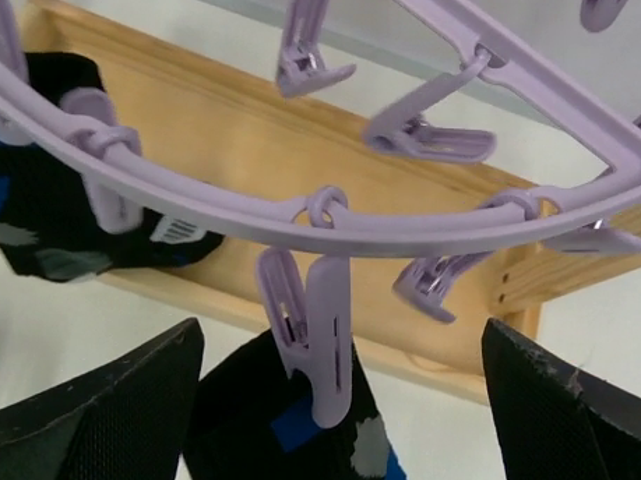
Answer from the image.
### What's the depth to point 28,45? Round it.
It's about 53 cm away.

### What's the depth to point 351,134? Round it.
It's about 58 cm away.

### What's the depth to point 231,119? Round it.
It's about 59 cm away.

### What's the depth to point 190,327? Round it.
It's about 14 cm away.

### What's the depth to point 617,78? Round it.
It's about 62 cm away.

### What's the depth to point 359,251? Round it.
It's about 14 cm away.

